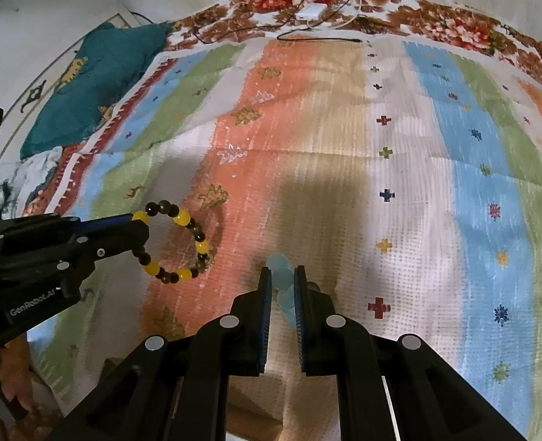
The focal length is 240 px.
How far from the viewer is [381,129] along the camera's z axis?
27.0cm

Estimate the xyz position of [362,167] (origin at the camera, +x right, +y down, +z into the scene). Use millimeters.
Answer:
(101, -59, 252)

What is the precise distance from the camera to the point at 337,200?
23.9 cm

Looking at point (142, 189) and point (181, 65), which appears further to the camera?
point (181, 65)

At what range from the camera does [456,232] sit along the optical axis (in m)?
0.190

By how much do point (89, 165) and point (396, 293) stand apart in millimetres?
558

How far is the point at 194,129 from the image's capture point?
333 millimetres

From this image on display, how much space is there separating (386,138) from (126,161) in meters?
0.401

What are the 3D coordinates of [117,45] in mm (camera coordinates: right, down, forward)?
(-560, -612, 557)

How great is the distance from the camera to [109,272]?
0.253m

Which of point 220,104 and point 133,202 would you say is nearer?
point 133,202

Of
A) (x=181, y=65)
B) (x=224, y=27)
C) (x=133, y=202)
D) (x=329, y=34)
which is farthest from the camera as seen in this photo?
(x=224, y=27)

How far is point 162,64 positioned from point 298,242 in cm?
70.0

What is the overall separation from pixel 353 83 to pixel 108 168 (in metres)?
0.450

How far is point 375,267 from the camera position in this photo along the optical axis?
199 millimetres

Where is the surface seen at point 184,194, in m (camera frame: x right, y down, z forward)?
(-0.109, -0.032, 0.290)

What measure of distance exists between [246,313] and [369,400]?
2.16 inches

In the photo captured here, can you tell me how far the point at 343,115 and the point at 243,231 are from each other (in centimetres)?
20.2

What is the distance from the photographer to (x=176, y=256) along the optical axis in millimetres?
248

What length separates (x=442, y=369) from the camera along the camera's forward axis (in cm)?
4.8

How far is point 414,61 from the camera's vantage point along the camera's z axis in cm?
34.5

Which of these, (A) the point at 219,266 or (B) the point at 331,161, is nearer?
(A) the point at 219,266

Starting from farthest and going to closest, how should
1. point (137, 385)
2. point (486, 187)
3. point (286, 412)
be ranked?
point (486, 187), point (286, 412), point (137, 385)
